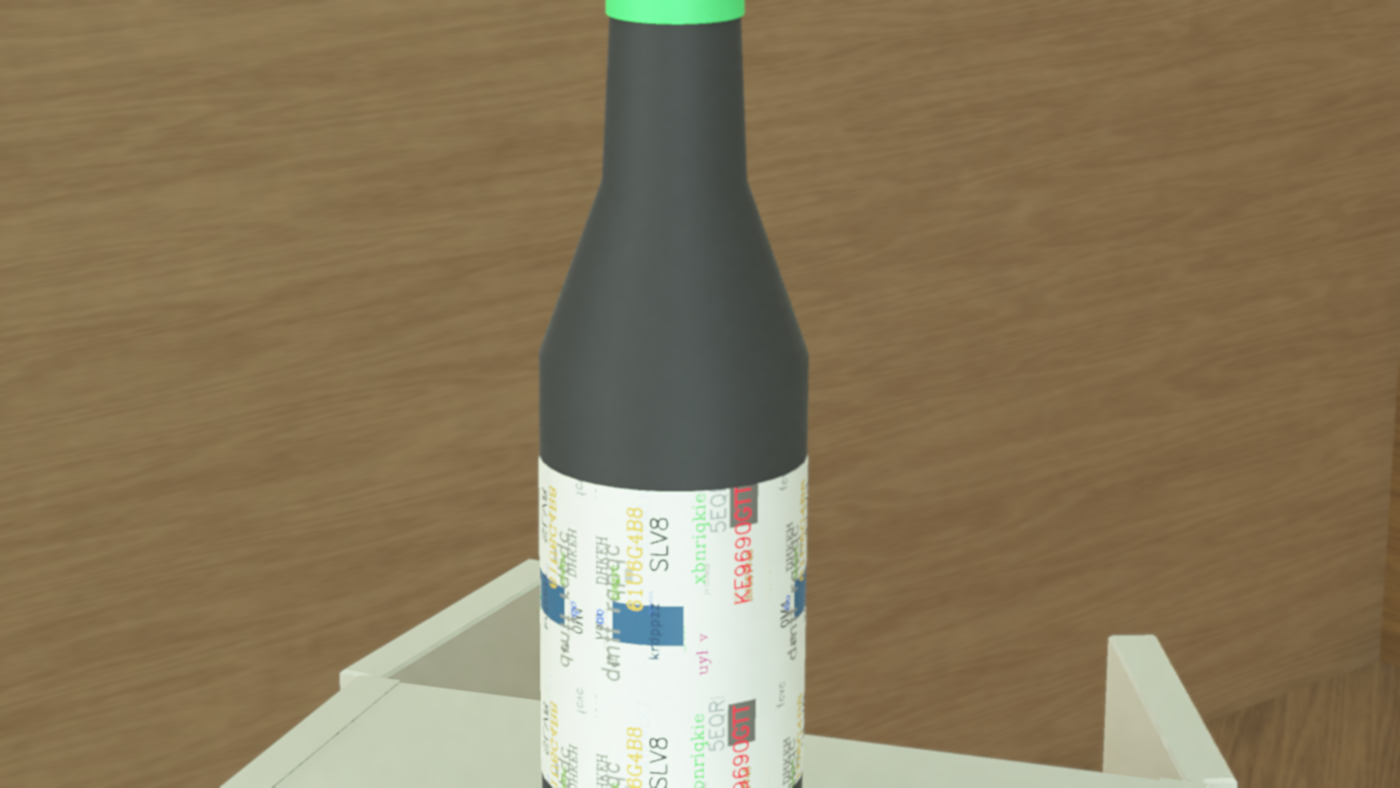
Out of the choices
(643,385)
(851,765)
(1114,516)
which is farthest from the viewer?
(1114,516)

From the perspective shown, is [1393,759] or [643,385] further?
[1393,759]

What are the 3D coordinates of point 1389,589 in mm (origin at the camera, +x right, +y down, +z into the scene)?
(983, 279, 4724)

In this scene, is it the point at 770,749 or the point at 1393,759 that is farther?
the point at 1393,759

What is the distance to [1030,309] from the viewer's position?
411.2 centimetres

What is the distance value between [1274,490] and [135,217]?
187.7 centimetres

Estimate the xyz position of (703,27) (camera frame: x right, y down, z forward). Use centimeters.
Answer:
(0.1, -7.8, 70.3)

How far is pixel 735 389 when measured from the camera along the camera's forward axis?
0.710m

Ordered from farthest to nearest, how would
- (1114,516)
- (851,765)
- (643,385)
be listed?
(1114,516) > (851,765) > (643,385)

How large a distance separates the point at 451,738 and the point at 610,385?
20.4 cm

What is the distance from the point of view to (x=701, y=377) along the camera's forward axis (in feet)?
2.322

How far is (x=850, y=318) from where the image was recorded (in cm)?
390.7

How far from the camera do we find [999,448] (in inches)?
162.54

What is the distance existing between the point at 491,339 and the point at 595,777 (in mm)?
2829

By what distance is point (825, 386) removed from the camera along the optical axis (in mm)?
3903

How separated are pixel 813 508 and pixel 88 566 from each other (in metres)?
0.989

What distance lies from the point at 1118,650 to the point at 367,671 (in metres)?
0.215

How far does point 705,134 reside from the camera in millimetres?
708

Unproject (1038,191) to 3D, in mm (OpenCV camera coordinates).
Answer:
(416, -249, 4077)

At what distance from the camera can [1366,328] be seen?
4576 mm

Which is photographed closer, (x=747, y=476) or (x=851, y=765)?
(x=747, y=476)

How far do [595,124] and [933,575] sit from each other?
2.719 ft

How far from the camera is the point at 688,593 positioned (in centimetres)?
71.9
